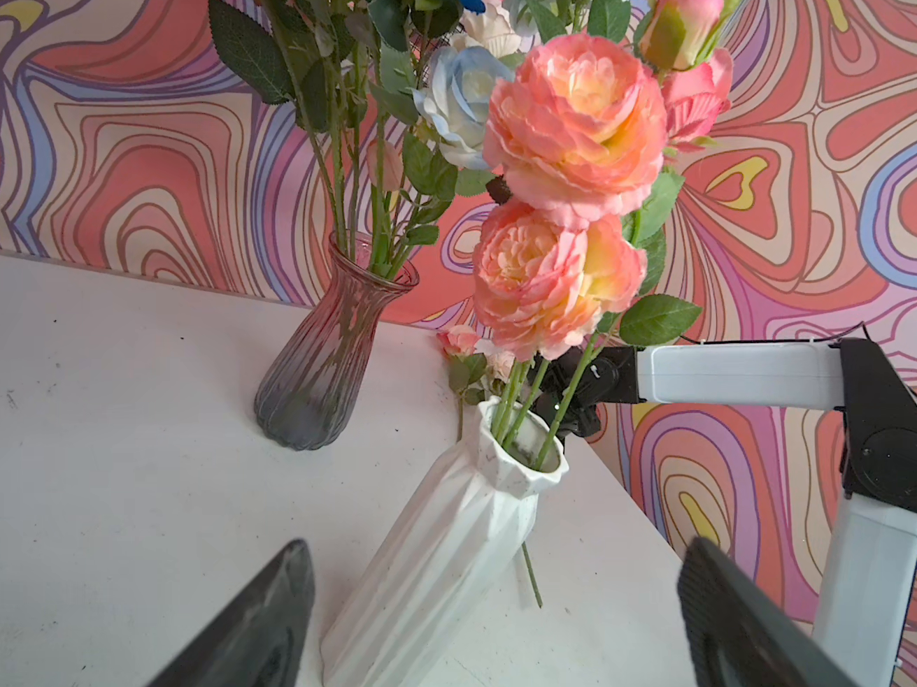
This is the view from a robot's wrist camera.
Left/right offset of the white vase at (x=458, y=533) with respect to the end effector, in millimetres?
left: 22 millimetres
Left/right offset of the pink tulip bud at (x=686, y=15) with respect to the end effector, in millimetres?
right: 70 millimetres
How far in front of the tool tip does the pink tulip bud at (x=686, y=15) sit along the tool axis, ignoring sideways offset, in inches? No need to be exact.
about 5 inches
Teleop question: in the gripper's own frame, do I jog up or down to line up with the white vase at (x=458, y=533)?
down
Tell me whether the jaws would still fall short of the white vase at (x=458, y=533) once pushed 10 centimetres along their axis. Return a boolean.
true
